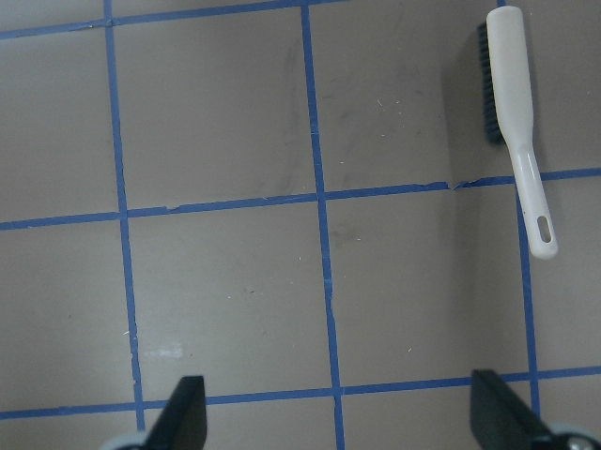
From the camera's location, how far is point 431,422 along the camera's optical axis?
1.730 feet

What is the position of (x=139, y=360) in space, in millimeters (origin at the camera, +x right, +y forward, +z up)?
(-200, 537, -165)

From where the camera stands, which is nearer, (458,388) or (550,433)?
(550,433)

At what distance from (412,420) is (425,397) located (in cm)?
3.2

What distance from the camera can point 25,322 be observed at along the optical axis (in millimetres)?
541

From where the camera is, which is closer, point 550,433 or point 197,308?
point 550,433

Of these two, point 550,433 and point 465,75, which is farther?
point 465,75

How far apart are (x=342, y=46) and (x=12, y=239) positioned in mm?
471

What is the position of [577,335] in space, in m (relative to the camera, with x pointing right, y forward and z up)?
(0.331, 0.520, -0.130)

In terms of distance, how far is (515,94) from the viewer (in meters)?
0.467

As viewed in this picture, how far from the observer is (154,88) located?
1.748 ft

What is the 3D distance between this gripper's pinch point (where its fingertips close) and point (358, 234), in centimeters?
37.4

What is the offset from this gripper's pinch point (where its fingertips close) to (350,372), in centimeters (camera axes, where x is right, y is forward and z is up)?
(4.7, 36.9, -12.0)

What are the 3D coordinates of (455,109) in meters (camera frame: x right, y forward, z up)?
(0.185, 0.522, 0.141)

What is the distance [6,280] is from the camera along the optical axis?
1.774 ft

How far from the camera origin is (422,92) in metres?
0.523

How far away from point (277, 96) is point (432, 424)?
440mm

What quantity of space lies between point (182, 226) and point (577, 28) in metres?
0.530

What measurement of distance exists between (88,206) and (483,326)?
502 mm

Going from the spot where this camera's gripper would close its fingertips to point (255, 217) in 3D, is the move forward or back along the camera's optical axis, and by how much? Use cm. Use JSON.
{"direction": "forward", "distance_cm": 37.0}

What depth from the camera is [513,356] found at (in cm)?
52.3

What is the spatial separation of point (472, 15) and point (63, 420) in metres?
0.705

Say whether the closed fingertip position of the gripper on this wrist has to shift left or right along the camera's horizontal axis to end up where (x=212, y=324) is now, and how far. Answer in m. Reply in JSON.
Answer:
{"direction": "left", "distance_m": 0.121}

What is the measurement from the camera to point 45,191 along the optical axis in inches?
21.18

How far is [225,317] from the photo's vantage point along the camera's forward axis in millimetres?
533
